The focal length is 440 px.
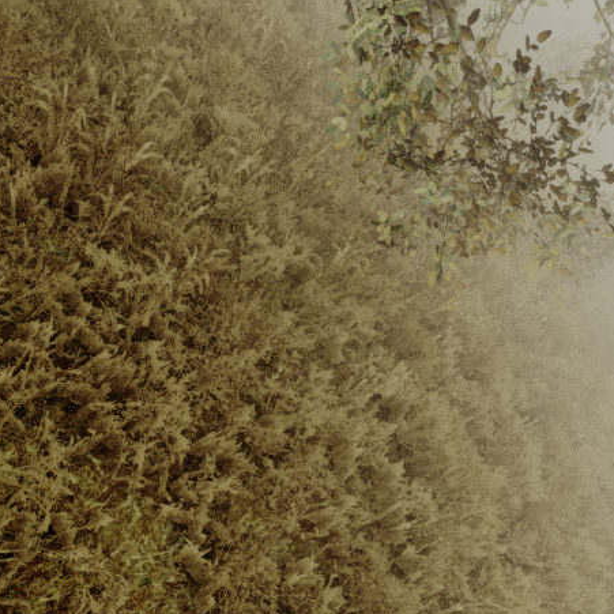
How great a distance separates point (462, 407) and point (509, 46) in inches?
760

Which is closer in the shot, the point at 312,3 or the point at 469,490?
the point at 469,490

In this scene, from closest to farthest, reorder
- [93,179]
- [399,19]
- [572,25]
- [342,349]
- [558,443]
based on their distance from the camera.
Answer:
[399,19] < [93,179] < [342,349] < [558,443] < [572,25]

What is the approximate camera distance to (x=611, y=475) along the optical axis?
229 inches

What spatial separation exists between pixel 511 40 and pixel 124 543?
24.3 m

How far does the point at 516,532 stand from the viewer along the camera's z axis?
457 cm

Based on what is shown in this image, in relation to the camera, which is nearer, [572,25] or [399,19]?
[399,19]

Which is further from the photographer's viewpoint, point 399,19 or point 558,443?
point 558,443

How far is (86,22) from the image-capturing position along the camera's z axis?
150 inches

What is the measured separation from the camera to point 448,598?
12.7ft

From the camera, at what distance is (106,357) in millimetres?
2761

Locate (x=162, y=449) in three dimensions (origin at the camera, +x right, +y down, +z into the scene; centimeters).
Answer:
(-91, 93, 282)

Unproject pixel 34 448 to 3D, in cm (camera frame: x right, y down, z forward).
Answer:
(-156, 83, 260)

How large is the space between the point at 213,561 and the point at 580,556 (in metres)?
4.34

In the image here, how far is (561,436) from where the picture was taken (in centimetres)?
554

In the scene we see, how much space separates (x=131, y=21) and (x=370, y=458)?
165 inches

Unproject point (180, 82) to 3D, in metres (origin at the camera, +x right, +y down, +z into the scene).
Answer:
(-1.24, -2.22, 4.63)

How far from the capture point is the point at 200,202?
4003mm

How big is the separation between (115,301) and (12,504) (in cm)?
134

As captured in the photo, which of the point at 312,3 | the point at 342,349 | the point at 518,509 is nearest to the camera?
the point at 342,349

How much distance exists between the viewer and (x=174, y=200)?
4108 millimetres

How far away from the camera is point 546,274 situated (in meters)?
8.74
